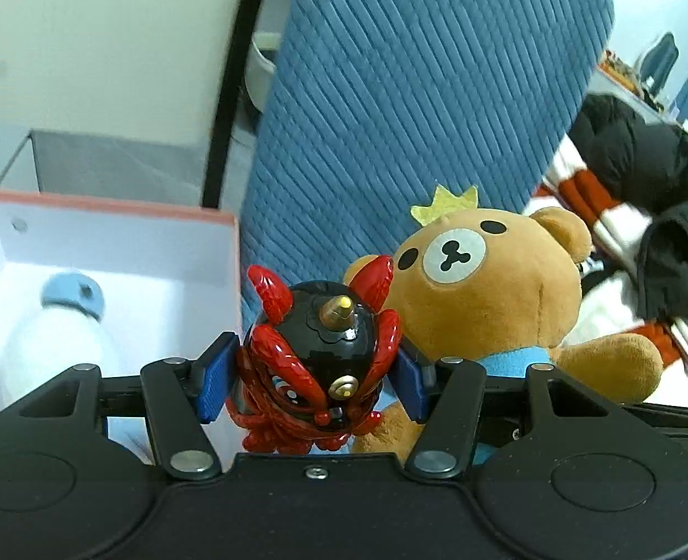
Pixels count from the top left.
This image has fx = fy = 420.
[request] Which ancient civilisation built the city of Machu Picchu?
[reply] The Inca
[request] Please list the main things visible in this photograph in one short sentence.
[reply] The photograph shows a black gripper with blue pads, a red and black toy, a brown plush bear, a blue textured panel, a white box with a pink rim, and a pile of clothing.
[request] When you look at this picture and think about how far things are from the camera, which would you say is nearer, the pink box at (106, 207) or pixel (402, 485)? Reply in plain English.
[reply] In the comparison between the pink box at (106, 207) and pixel (402, 485), the closer to the camera is pixel (402, 485).
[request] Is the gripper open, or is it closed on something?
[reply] Closed on an object
[request] I'd like the distance from the camera to the blue cap at (70, 291). Roughly is fine. Reply in plain English.
[reply] The picture puts the blue cap at (70, 291) at a depth of 321 millimetres.
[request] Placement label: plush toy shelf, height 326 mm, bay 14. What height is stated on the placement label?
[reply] 326 mm
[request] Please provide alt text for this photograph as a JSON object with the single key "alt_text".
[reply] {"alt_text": "A black gripper holds a shiny red and black toy in front of a brown plush bear and a blue textured panel."}
